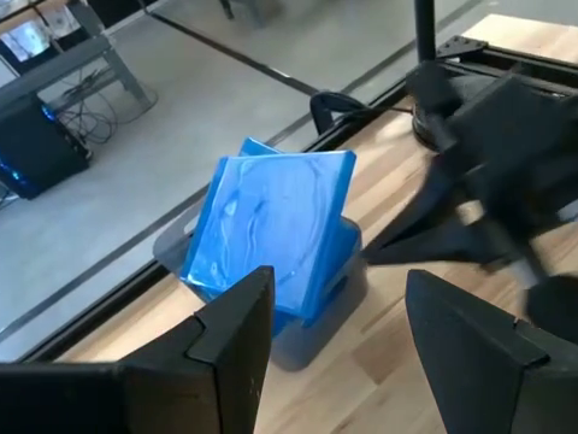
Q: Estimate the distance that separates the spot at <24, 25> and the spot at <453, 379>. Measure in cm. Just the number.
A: 324.8
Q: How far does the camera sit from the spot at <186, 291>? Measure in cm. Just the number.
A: 47.2
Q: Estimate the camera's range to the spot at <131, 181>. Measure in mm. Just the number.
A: 2350
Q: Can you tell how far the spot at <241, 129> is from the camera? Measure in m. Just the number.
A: 2.313
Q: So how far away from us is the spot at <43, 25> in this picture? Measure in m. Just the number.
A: 2.586
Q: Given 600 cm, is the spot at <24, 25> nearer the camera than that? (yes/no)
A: yes
